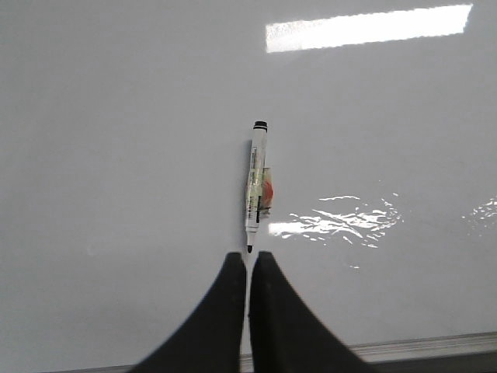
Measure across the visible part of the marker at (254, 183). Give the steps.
True span ≈ 13.7 cm
Endpoints: (249, 252), (259, 121)
Span in the image = √((259 − 249)² + (252 − 121)²) = 131 px
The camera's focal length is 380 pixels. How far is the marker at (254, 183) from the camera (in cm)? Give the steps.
Depth = focal length × true span / span in the image = 380 × 13.7 / 131 = 39.7 cm
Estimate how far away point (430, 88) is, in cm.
44.1
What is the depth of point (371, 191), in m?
0.419
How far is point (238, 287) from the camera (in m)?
0.091
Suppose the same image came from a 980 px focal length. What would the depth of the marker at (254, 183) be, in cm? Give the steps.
Depth = focal length × true span / span in the image = 980 × 13.7 / 131 = 102.5 cm
